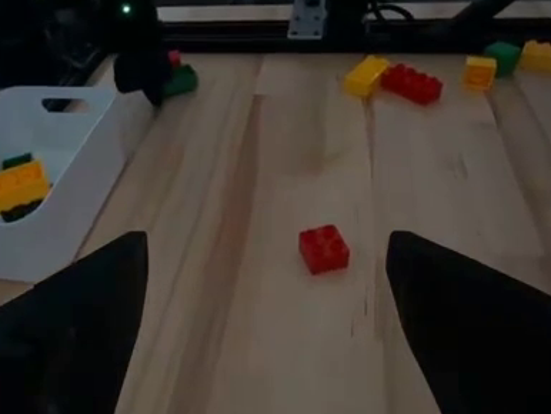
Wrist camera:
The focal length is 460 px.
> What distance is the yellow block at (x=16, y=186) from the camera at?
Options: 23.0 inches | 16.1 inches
16.1 inches
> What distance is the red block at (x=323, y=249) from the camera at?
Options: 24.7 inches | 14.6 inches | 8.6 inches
14.6 inches
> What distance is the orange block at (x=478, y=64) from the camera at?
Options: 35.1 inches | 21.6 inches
21.6 inches
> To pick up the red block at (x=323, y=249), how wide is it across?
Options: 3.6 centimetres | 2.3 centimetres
3.6 centimetres
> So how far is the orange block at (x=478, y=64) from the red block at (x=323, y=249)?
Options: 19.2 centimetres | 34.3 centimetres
34.3 centimetres
